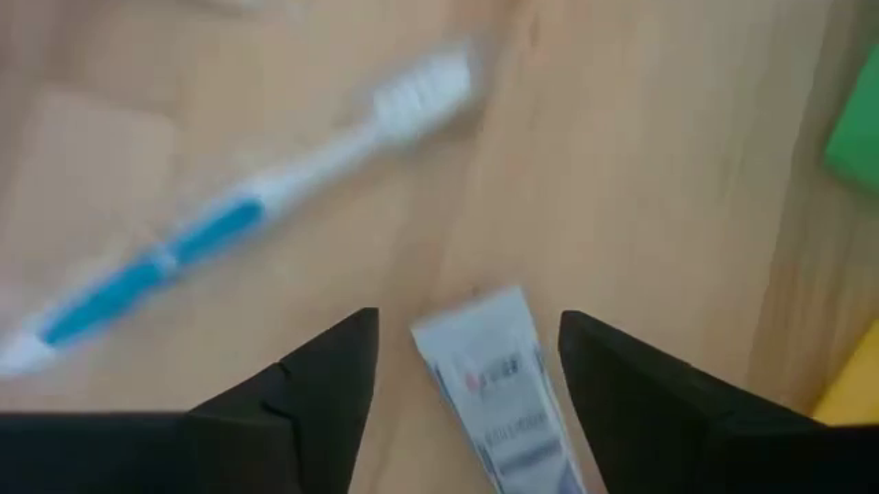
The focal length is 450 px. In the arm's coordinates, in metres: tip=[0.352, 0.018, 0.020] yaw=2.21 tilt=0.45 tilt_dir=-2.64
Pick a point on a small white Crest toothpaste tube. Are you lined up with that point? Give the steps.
Small white Crest toothpaste tube: pixel (477, 343)
Going straight down, the gripper lands at: (463, 317)
Gap right in the image ≈ 0.004 m
Gap up in the image ≈ -0.008 m
Image right, in the arm's axes = (cos(yaw), sin(yaw)) = (cos(2.21), sin(2.21)) = (-0.597, 0.803)
Image up, in the arm's axes = (-sin(yaw), cos(yaw)) = (-0.803, -0.597)
Move = gap right × image right + gap up × image up = 0.004 × (-0.597, 0.803) + (-0.008) × (-0.803, -0.597) = (0.004, 0.008) m
New position = tip + move = (0.352, 0.018) + (0.004, 0.008) = (0.356, 0.026) m
Distance to move = √(0.004² + 0.008²) = 0.009 m
Lined up (within 0.02 m)? 0.009 < 0.02, so yes
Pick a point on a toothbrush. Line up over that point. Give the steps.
Toothbrush: pixel (416, 103)
Going straight down, the gripper lands at: (463, 317)
Gap right in the image ≈ -0.015 m
Gap up in the image ≈ 0.065 m
Image right, in the arm's axes = (cos(yaw), sin(yaw)) = (cos(2.21), sin(2.21)) = (-0.597, 0.803)
Image up, in the arm's axes = (-sin(yaw), cos(yaw)) = (-0.803, -0.597)
Move = gap right × image right + gap up × image up = -0.015 × (-0.597, 0.803) + 0.065 × (-0.803, -0.597) = (-0.043, -0.051) m
New position = tip + move = (0.352, 0.018) + (-0.043, -0.051) = (0.309, -0.033) m
Distance to move = √((-0.043)² + (-0.051)²) = 0.067 m
Lined up already (within 0.02 m)? 0.067 ≥ 0.02, so no
